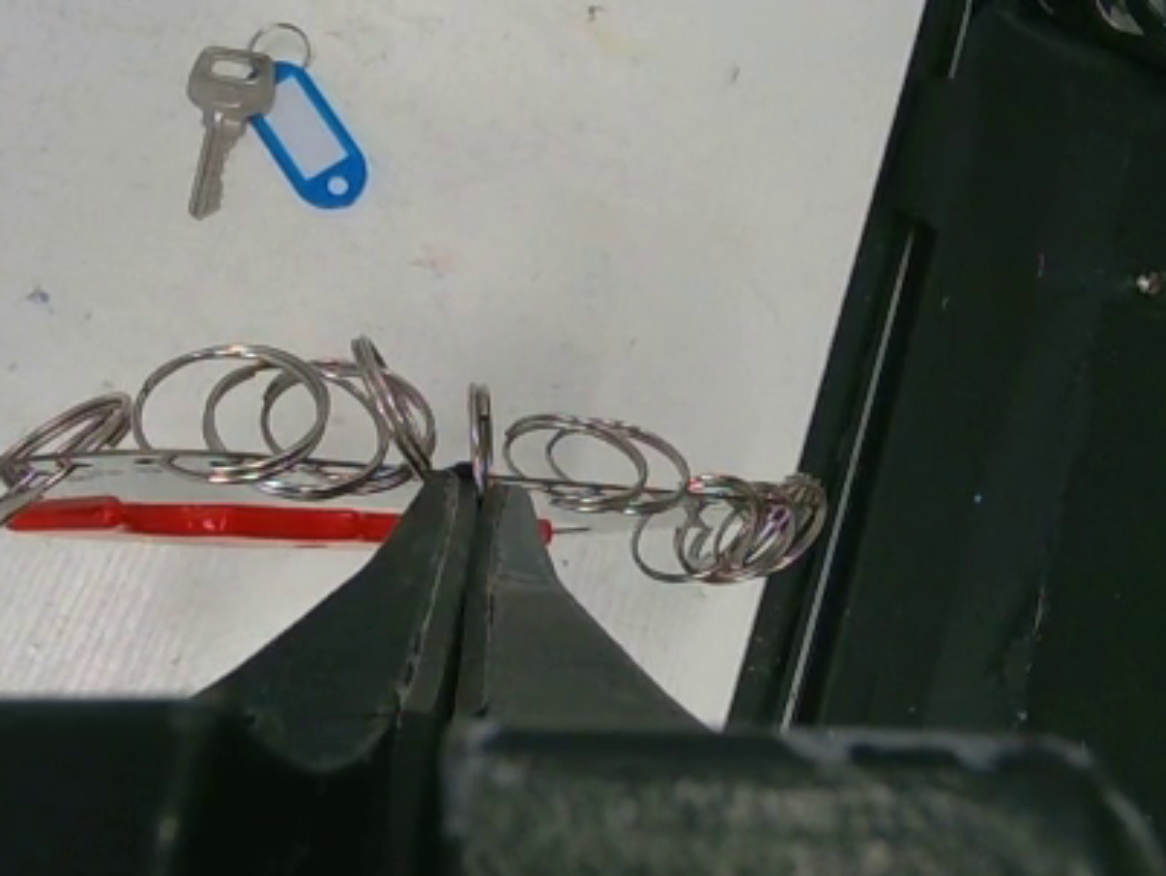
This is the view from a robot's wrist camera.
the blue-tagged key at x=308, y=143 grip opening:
2.1 cm
